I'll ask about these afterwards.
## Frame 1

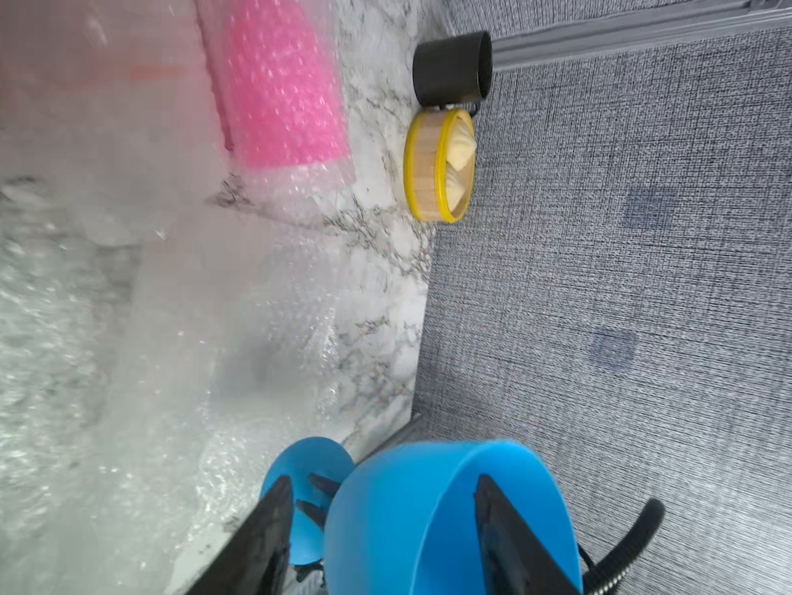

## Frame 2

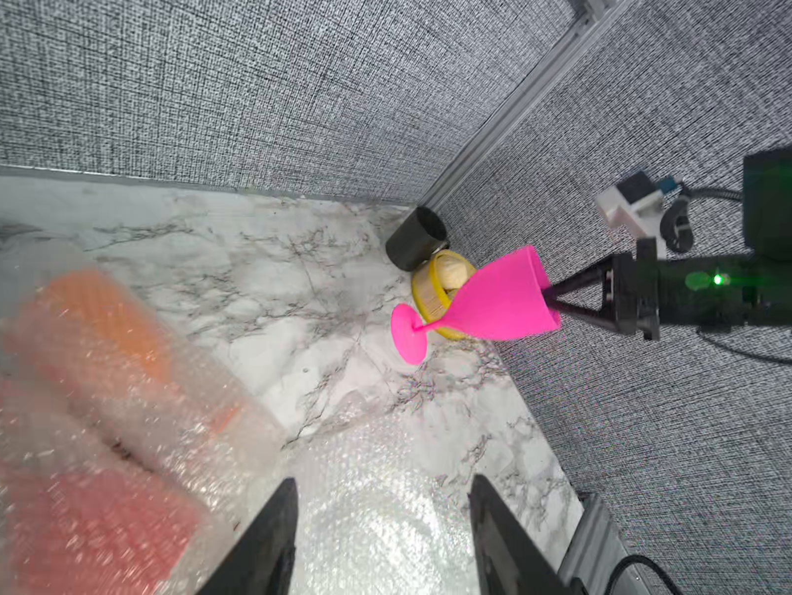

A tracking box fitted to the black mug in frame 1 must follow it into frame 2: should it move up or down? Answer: Down.
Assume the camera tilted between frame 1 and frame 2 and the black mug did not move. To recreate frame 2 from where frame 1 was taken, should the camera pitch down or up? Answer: Up.
